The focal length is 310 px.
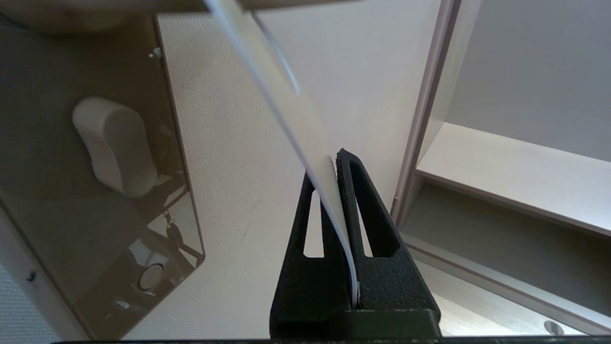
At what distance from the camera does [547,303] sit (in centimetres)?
105.1

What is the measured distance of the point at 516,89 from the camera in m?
1.21

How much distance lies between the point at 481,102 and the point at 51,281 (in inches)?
58.46

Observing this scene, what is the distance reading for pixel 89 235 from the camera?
0.15 m

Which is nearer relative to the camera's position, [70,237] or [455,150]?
[70,237]

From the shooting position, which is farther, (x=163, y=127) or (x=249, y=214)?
(x=249, y=214)

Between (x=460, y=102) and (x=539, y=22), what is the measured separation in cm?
37.1

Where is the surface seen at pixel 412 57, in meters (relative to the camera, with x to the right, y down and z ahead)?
(0.234, -0.252, 0.662)

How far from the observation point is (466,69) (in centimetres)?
126.9

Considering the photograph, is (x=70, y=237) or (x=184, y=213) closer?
(x=70, y=237)

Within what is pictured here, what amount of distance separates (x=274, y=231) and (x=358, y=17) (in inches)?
10.24

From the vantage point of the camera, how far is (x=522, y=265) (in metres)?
1.17

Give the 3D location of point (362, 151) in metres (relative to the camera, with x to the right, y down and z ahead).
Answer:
(0.102, -0.042, 0.535)

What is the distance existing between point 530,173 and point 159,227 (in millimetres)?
1260

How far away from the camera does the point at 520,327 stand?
3.316 ft

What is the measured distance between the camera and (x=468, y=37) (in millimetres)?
1184

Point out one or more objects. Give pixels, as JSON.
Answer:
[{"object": "thin white sign", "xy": [296, 120]}]

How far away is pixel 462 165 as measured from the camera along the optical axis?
1.10m
